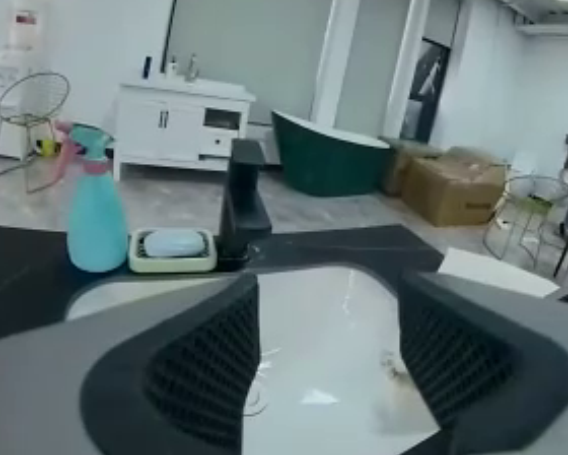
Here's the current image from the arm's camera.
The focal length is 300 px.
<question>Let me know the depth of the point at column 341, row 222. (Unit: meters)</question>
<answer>around 2.340 meters</answer>
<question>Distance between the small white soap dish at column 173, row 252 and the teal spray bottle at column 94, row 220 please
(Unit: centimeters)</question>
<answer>around 11.6 centimeters</answer>
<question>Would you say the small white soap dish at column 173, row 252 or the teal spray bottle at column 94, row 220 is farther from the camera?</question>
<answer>the small white soap dish</answer>
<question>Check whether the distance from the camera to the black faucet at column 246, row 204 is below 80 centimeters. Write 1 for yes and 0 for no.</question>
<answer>1</answer>
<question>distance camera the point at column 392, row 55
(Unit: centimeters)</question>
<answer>around 286.6 centimeters</answer>
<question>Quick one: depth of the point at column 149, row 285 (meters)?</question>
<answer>around 0.419 meters</answer>
